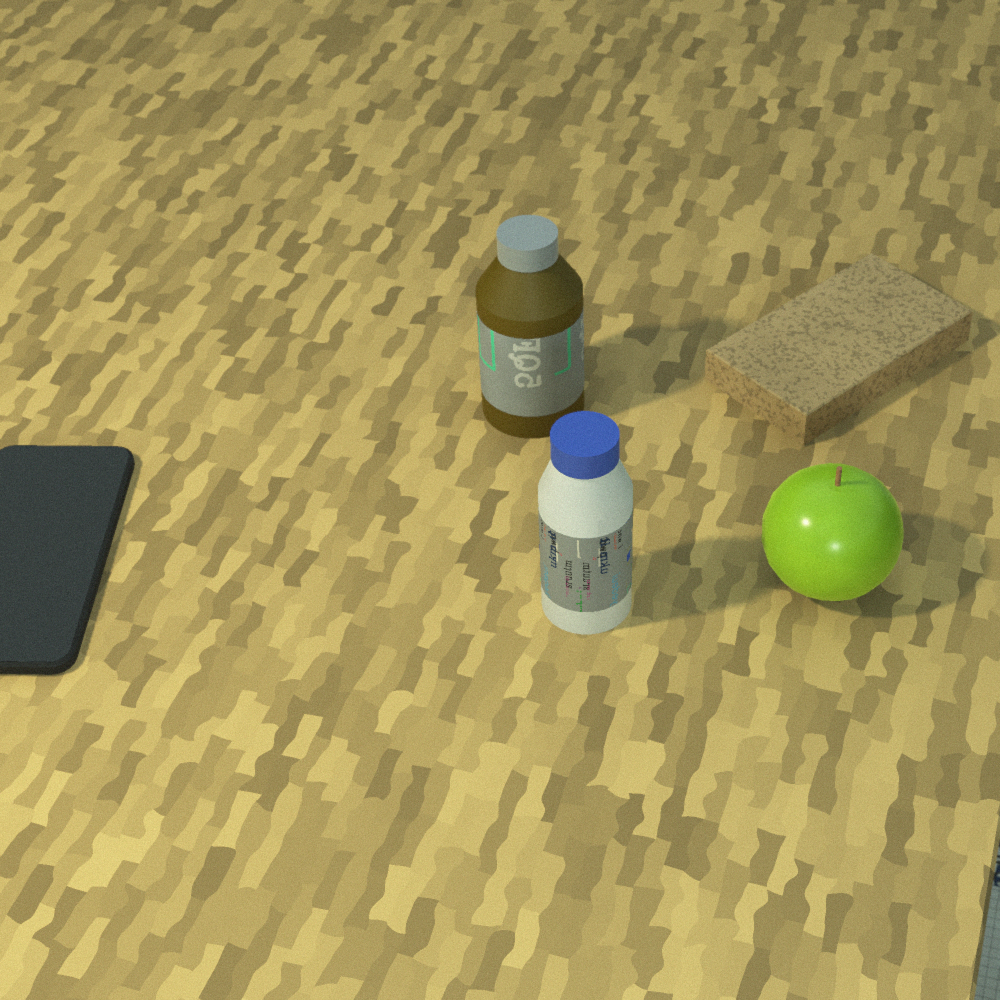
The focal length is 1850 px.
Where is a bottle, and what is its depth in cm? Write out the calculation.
Position in the image: (585, 526)
Edge pixels: (539, 522), (632, 522)
Size in pixels = 632 - 539 = 93 px
Actual size ≈ 4.1 cm
Depth = focal length * actual size / size in pixels = 1850 * 4.1 / 93 = 81.6 cm
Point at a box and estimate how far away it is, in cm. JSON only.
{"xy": [837, 347], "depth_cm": 96.6}
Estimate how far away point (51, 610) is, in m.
0.867
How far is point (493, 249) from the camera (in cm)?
107.8
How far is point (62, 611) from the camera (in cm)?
86.6
